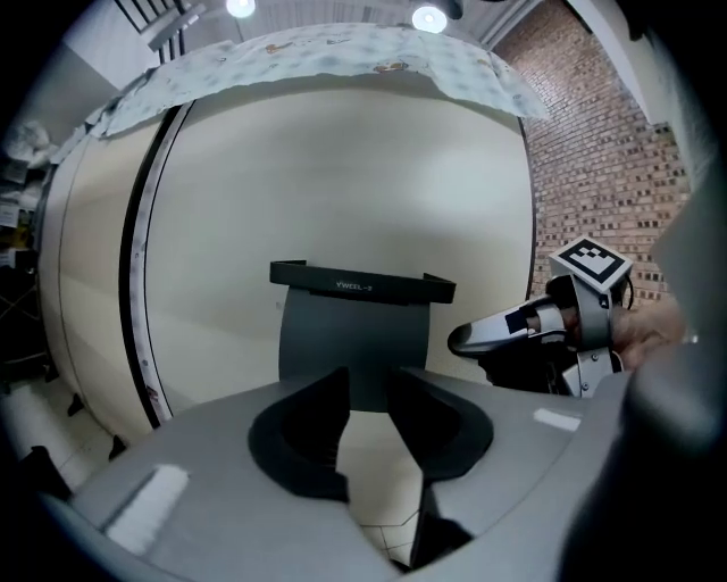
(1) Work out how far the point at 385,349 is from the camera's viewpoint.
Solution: The camera is separated from the point at 385,349 by 13.6 cm.
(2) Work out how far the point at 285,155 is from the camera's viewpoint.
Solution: The camera is separated from the point at 285,155 by 23.0 cm.
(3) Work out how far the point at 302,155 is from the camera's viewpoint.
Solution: The camera is separated from the point at 302,155 by 23.0 cm.
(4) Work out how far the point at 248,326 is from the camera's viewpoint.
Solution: The camera is separated from the point at 248,326 by 25.6 cm.
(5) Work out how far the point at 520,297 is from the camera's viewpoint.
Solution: The camera is separated from the point at 520,297 by 24.8 cm.
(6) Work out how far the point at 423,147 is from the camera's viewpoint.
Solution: The camera is separated from the point at 423,147 by 22.7 cm.
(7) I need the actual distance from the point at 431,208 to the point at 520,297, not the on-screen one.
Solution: The distance separating the point at 431,208 and the point at 520,297 is roughly 22.9 cm.
